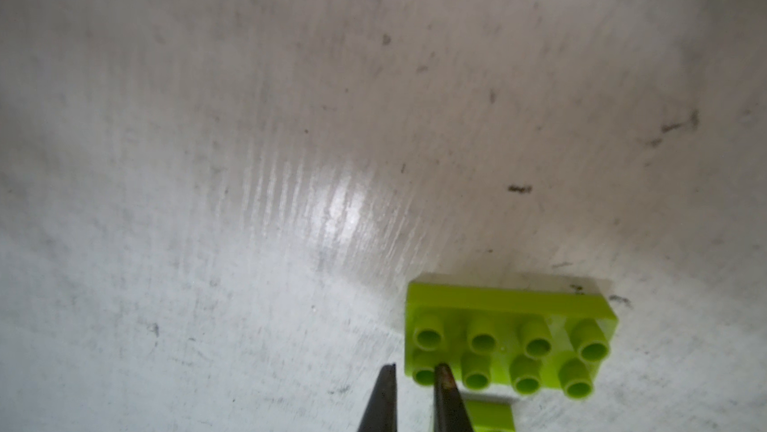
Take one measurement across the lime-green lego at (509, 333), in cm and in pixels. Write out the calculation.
Physical span ≈ 3.1 cm
Edges: (506, 384), (513, 289)
Span in the image = √((513 − 506)² + (384 − 289)²) = 95 px
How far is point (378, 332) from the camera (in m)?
0.111
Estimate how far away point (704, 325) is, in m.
0.105
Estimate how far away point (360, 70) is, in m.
0.075
